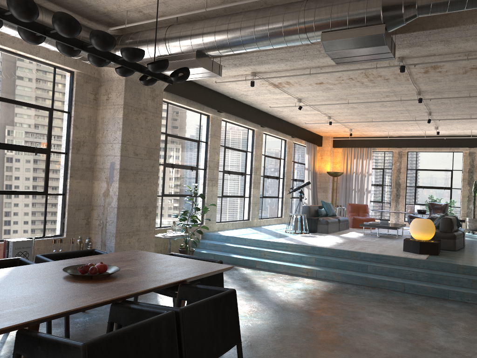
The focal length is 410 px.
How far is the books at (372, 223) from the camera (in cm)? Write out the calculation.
Opposite edges: (363, 223), (379, 223)
Physical size ≈ 41.6 cm
Size in the image = 379 - 363 = 16 px
Depth = focal length · physical size / size in the image = 410 · 41.6 / 16 = 1066.0 cm
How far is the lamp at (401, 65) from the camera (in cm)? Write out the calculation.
Opposite edges: (398, 57), (402, 72)
Physical size ≈ 25.0 cm
Size in the image = √((402 - 398)² + (72 - 57)²) = 16 px
Depth = focal length · physical size / size in the image = 410 · 25.0 / 16 = 640.6 cm
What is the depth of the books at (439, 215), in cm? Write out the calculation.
Opposite edges: (428, 217), (448, 214)
Physical size ≈ 52.4 cm
Size in the image = √((448 - 428)² + (217 - 214)²) = 20 px
Depth = focal length · physical size / size in the image = 410 · 52.4 / 20 = 1074.2 cm
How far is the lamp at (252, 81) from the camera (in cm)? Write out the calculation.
Opposite edges: (253, 72), (253, 86)
Physical size ≈ 27.8 cm
Size in the image = 86 - 72 = 14 px
Depth = focal length · physical size / size in the image = 410 · 27.8 / 14 = 814.1 cm
